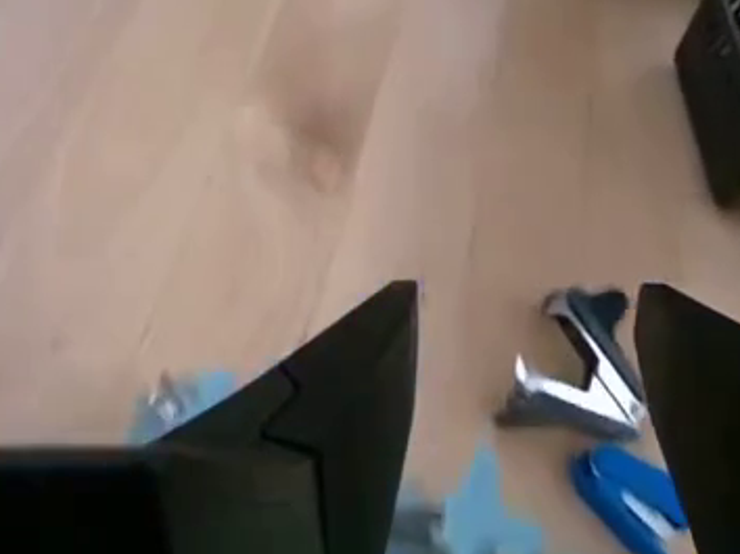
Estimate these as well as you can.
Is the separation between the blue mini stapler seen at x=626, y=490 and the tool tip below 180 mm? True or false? True
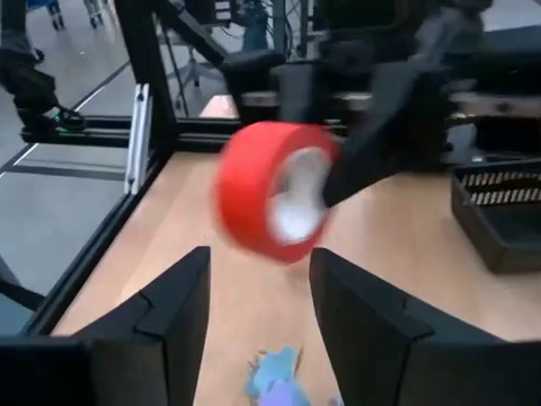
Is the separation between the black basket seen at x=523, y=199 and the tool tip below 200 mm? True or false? False
